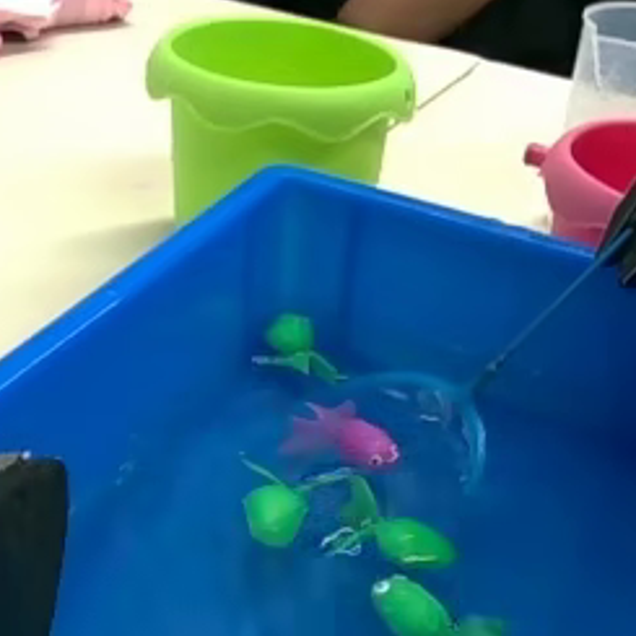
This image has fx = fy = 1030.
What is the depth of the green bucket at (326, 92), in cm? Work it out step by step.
True size ≈ 11.0 cm
Endpoints: (172, 126), (410, 74)
Size in the image = √((410 − 172)² + (126 − 74)²) = 244 px
Depth = focal length × true size ÷ size in the image = 1030 × 11.0 ÷ 244 = 46.4 cm
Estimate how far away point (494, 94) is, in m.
0.796
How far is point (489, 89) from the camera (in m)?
0.806
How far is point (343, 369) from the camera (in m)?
0.392
